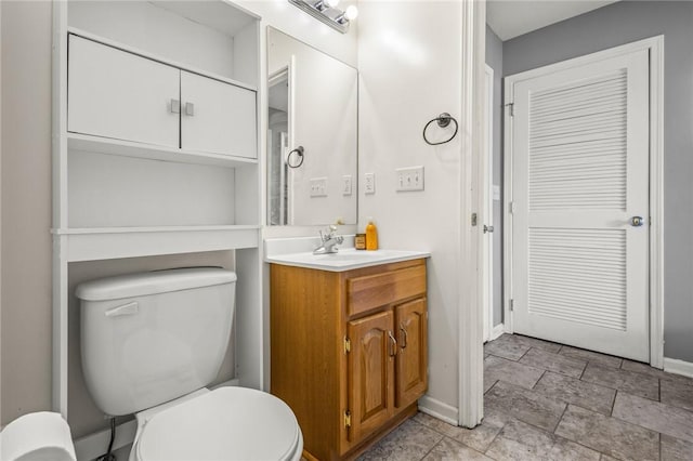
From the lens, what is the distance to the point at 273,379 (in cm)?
160

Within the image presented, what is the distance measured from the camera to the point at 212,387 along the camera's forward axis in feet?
5.04

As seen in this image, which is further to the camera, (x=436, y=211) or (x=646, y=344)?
(x=646, y=344)

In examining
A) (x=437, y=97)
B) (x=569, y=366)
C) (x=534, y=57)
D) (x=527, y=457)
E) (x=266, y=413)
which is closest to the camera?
(x=266, y=413)

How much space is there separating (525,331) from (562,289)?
1.54 feet

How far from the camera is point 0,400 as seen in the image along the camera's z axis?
1.04 metres

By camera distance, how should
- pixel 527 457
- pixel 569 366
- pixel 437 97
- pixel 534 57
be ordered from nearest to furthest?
pixel 527 457 < pixel 437 97 < pixel 569 366 < pixel 534 57

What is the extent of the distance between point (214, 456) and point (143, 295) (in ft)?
1.77

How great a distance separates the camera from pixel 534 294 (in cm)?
291

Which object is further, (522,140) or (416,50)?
(522,140)

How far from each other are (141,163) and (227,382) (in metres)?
0.98

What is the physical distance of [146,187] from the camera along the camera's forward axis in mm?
1354

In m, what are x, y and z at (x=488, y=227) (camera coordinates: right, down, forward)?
(1.10, -0.02, 2.76)

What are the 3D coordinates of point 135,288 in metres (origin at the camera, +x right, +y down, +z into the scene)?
(-0.65, 0.18, 1.10)

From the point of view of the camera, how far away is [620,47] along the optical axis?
2480 millimetres

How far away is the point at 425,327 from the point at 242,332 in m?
0.86

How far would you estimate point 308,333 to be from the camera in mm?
1421

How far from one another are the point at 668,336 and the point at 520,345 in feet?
2.95

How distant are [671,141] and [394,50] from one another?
1.91m

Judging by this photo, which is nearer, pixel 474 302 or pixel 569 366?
pixel 474 302

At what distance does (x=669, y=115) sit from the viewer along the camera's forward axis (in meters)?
2.30

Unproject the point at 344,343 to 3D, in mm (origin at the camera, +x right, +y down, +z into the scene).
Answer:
(-6, 422, 1328)

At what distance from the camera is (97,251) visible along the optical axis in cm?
103
